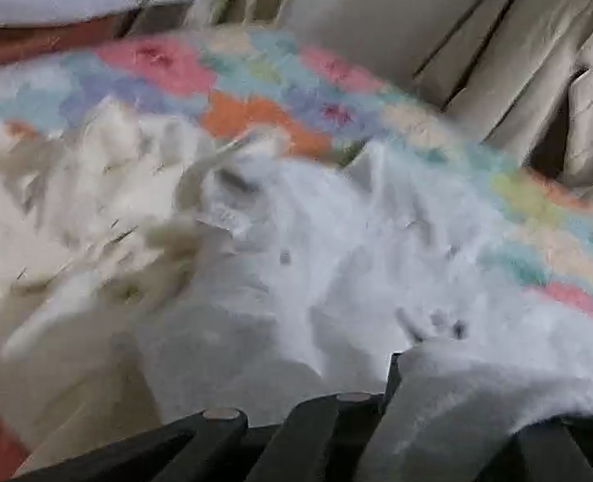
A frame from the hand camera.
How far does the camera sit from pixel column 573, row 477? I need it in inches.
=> Around 2.7 inches.
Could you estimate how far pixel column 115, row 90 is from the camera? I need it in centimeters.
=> Around 58.2 centimeters.
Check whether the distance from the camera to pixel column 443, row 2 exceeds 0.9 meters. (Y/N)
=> Y
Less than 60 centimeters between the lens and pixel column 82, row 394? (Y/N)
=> Y
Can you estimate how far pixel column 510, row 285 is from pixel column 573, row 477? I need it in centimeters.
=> My estimate is 56.5 centimeters.
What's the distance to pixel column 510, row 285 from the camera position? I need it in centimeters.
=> About 60.3 centimeters from the camera.
